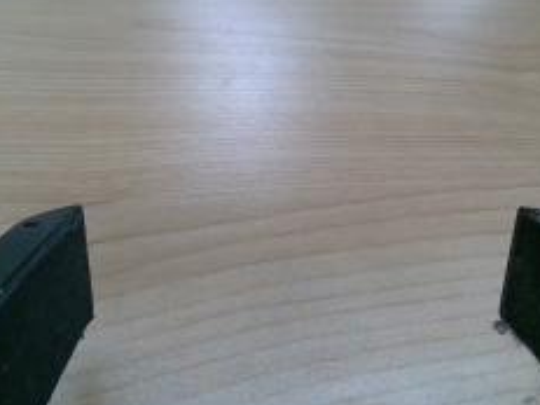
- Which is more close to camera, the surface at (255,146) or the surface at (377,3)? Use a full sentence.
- The surface at (255,146) and the surface at (377,3) differ in depth, and the closer of them is the surface at (255,146).
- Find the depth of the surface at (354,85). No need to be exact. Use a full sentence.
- Along the camera's viewing axis, the surface at (354,85) is 199 millimeters out.
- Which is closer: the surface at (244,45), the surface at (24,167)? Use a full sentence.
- Comparing how far the surface at (244,45) and the surface at (24,167) are from the camera, the nearer is the surface at (24,167).
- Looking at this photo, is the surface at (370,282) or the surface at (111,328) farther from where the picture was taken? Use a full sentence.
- Between the surface at (370,282) and the surface at (111,328), the one lying at greater depth is the surface at (370,282).
